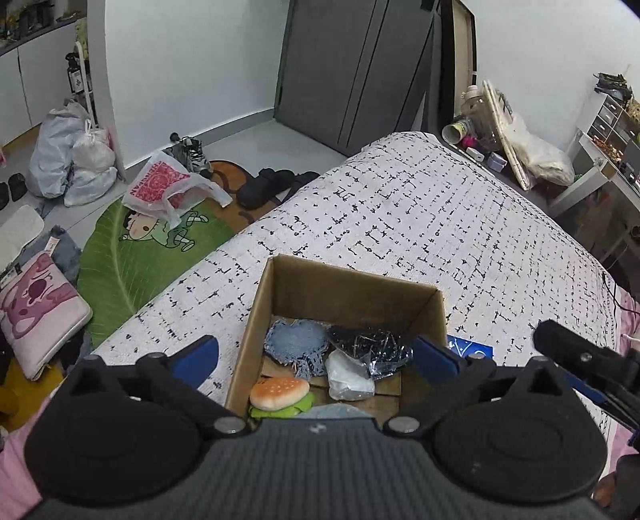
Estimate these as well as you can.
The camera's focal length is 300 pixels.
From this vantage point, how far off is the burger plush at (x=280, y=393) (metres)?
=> approx. 0.219 metres
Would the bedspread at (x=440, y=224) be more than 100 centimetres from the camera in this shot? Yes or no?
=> no
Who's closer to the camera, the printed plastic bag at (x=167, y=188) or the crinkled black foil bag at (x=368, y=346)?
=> the crinkled black foil bag
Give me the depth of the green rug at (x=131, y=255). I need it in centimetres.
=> approx. 83.8 centimetres
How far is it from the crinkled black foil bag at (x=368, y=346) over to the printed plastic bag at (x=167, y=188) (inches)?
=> approx. 36.0 inches
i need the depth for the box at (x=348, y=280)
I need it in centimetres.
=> approx. 25.7 centimetres
